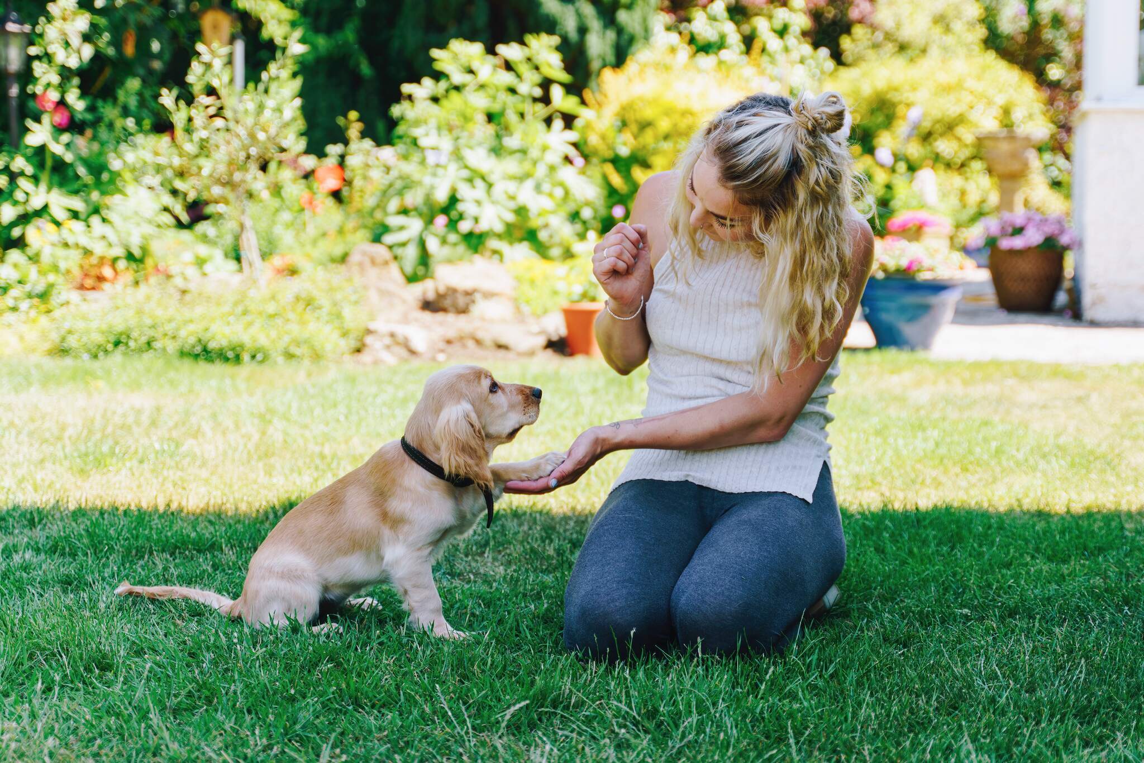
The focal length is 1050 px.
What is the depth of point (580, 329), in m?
7.37
